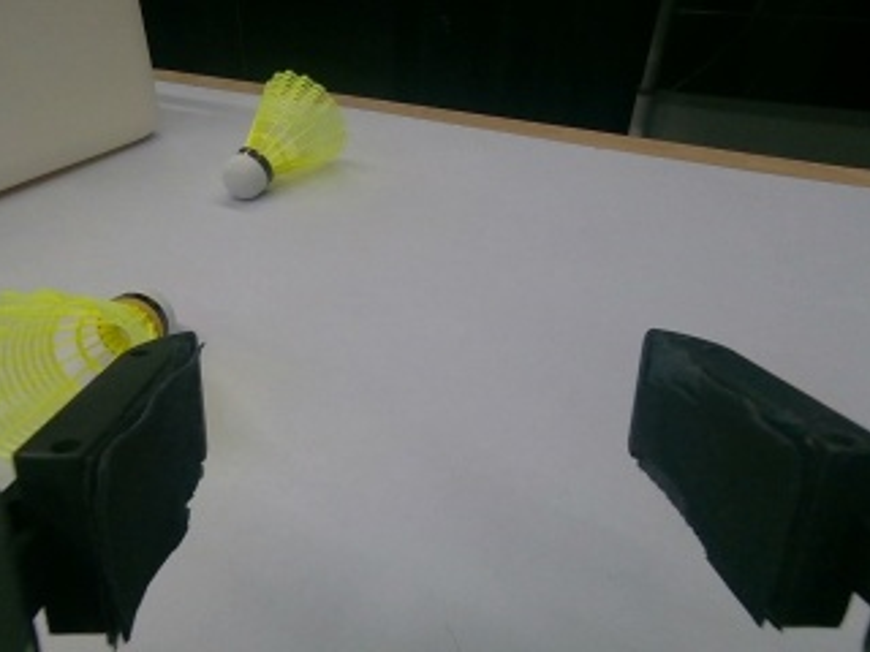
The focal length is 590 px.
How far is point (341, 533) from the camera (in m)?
0.169
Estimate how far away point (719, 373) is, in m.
0.078
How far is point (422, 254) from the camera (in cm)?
30.2
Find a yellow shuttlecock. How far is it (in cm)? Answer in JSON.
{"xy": [294, 142], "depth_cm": 36.7}
